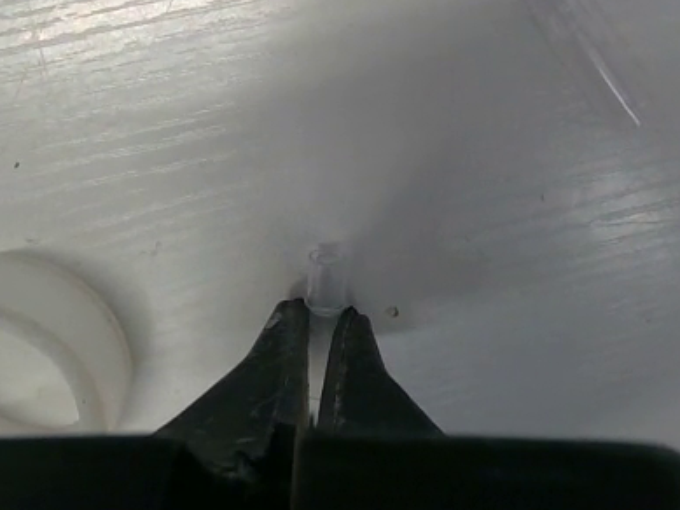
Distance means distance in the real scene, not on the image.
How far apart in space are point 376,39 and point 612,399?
0.100 metres

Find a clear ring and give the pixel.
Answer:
(0, 365)

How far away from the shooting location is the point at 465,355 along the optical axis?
157 mm

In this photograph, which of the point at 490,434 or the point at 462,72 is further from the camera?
the point at 490,434

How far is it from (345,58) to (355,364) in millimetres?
58

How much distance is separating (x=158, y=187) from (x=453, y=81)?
0.063 m

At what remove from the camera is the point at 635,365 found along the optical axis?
157 mm

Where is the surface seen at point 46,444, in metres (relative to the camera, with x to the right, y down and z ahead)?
(-0.015, 0.009, 0.034)

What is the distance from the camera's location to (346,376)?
0.101 m

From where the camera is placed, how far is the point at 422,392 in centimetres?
16.1

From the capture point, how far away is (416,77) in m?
0.130

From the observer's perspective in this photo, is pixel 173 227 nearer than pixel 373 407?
No

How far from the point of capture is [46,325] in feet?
0.461

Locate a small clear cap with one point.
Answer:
(327,262)

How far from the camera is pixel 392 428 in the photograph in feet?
0.267

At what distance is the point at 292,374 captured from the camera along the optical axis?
0.103m

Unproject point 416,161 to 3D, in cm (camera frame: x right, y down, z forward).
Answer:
(1.5, -1.9, 13.7)

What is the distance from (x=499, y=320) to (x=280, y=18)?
0.079 m

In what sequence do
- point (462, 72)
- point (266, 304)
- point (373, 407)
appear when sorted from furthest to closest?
point (266, 304), point (462, 72), point (373, 407)
